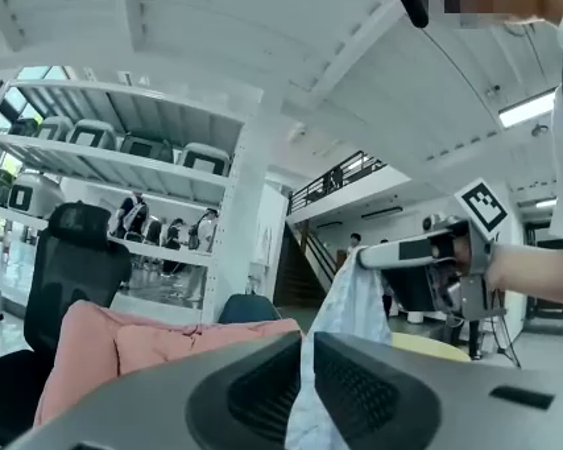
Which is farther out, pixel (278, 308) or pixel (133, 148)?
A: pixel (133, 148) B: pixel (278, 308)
B
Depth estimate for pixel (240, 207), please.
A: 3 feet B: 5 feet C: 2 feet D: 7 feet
B
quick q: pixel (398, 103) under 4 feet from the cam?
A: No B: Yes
A
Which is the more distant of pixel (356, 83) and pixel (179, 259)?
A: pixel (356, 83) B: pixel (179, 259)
A
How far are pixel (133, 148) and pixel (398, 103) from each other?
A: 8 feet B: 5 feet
A
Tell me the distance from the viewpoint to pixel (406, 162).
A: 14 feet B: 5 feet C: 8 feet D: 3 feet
C
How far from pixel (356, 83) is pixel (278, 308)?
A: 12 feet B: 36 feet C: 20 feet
A
